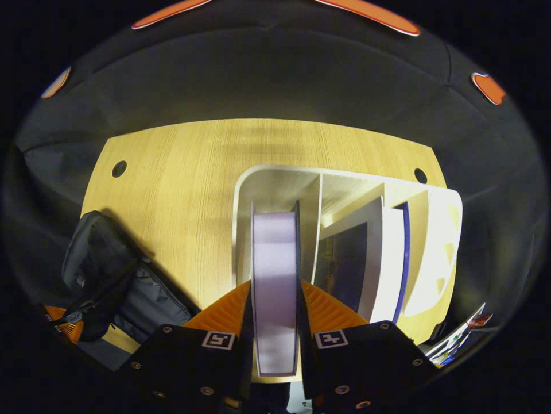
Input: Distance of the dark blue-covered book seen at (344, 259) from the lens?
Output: 18.4 centimeters.
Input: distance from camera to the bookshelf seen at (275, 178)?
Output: 19.9 centimeters.
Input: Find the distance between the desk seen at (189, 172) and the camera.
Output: 37.0 centimeters.
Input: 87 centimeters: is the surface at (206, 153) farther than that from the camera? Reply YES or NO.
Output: NO.
